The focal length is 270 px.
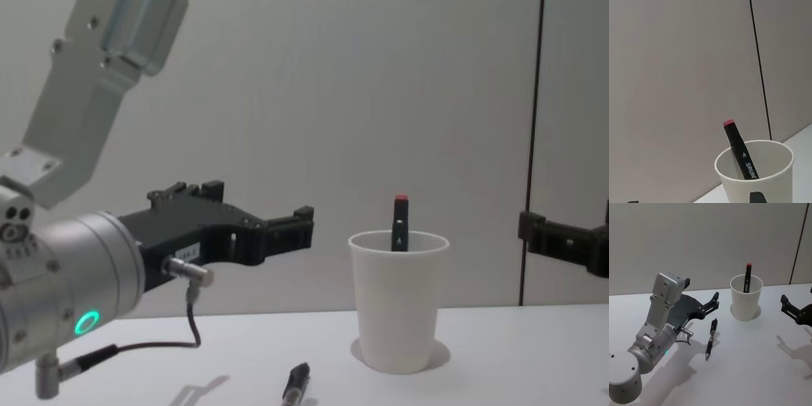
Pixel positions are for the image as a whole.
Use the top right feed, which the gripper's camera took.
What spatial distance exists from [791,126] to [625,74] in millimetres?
381

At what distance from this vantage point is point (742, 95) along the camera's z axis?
478 millimetres

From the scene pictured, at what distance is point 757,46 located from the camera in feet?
1.603

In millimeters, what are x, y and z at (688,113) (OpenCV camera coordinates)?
(-34, 19, 409)

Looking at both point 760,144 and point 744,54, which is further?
point 744,54

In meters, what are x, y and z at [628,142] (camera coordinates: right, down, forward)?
(-0.112, 0.056, 0.350)

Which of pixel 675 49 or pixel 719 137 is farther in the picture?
pixel 719 137

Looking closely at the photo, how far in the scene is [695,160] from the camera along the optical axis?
42.6cm

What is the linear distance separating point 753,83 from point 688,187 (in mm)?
218

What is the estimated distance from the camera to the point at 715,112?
442 millimetres

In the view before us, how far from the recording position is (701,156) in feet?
1.425

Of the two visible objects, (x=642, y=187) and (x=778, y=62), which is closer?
(x=642, y=187)

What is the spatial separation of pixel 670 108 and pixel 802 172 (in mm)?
250

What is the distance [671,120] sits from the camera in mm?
390

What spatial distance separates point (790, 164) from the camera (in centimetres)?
27.8

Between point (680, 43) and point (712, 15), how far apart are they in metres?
0.073

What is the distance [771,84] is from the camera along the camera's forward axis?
52.4 cm
